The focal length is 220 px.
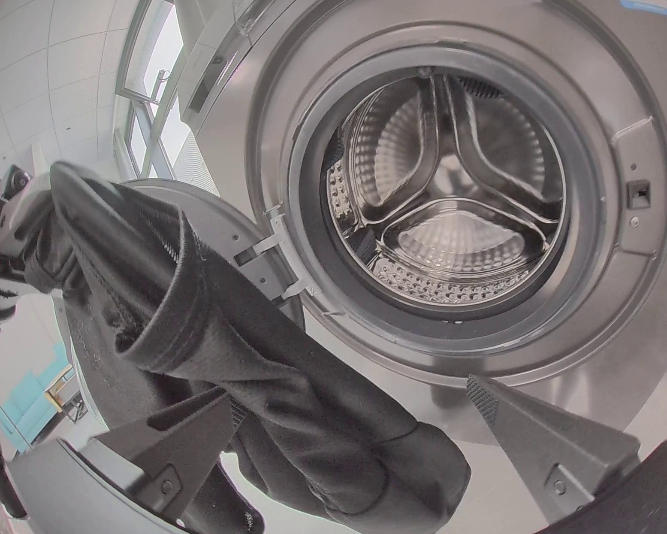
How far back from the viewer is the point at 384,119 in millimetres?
416

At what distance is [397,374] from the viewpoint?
31.8 centimetres

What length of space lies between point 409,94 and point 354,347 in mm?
491

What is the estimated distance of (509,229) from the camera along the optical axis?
0.37 meters

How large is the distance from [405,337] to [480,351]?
3.77 inches

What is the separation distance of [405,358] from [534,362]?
173mm

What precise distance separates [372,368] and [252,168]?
35.4 cm

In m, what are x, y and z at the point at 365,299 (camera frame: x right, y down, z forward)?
(0.046, 0.048, 0.317)

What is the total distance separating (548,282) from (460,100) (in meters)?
0.35

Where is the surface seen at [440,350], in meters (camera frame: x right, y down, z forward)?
(0.130, 0.105, 0.247)

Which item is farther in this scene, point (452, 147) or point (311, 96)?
point (452, 147)

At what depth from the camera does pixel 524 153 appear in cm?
28.7

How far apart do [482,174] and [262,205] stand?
1.267ft

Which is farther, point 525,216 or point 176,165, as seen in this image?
point 176,165

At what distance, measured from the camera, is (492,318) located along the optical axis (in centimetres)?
22.9

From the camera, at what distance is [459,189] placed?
386 millimetres

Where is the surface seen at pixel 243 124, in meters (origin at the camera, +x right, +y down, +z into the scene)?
(-0.113, -0.172, 0.236)

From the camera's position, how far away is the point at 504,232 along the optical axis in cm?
37.4

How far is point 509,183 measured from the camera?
32.1 cm

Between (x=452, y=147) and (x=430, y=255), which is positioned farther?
(x=430, y=255)

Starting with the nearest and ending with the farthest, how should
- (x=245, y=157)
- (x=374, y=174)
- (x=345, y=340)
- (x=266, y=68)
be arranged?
(x=266, y=68), (x=245, y=157), (x=345, y=340), (x=374, y=174)

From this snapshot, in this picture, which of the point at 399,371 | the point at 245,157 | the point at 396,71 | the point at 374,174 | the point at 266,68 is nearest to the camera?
the point at 396,71

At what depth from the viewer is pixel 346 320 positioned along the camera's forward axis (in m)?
0.34
